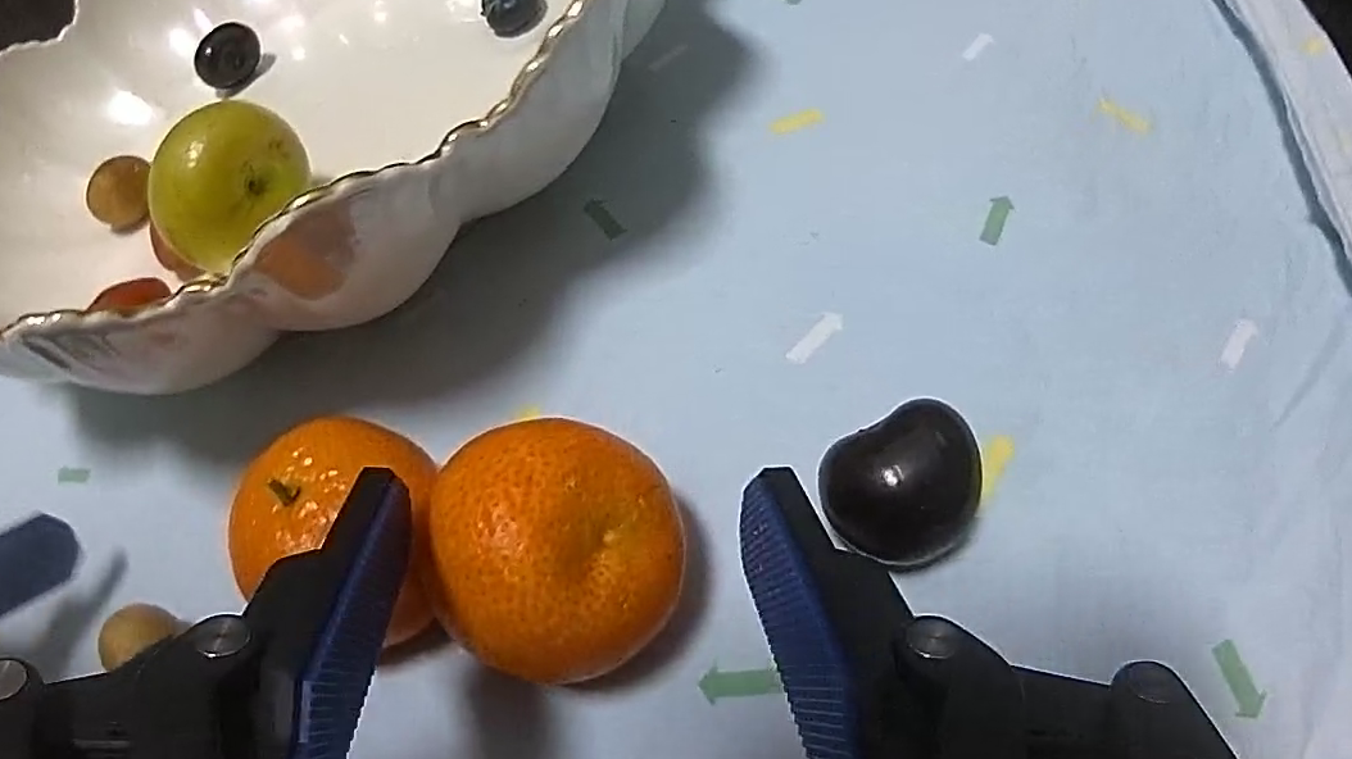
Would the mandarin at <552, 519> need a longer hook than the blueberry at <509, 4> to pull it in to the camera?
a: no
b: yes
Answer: a: no
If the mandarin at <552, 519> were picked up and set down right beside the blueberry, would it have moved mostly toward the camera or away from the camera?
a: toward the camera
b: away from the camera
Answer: b: away from the camera
